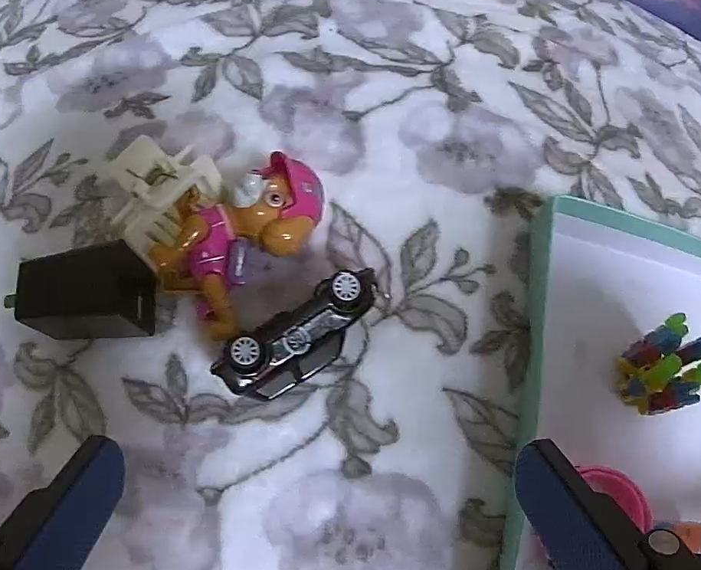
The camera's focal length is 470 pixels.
From the look of it, the point at (163, 401) is 182 mm from the camera.
The scene depth at the point at (454, 140) is 239 mm.
Measured from the camera, the closer of the point at (306, 369) and the point at (479, 202) is the point at (306, 369).
The range from the camera to the point at (136, 37) is 236 mm.
Comparing how far the point at (18, 345) and the point at (95, 97) are from the camera, the farther is the point at (95, 97).
distance from the point at (306, 369) to the point at (95, 97) is roughly 207 mm
